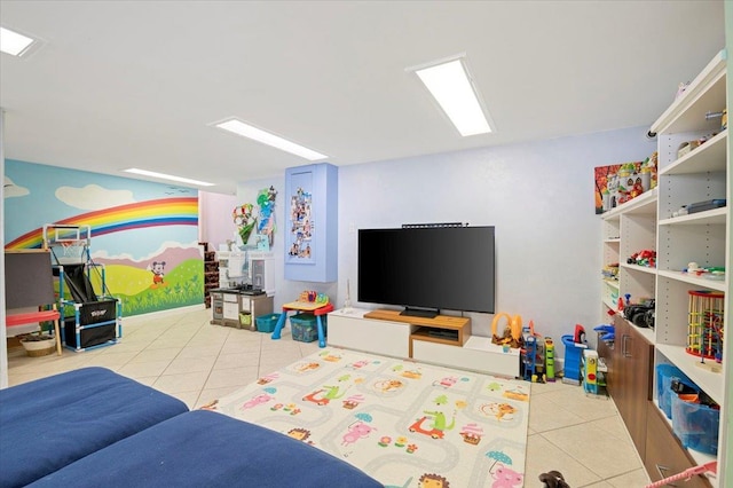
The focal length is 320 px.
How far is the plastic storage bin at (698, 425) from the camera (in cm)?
137.6
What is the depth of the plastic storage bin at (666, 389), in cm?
166.5
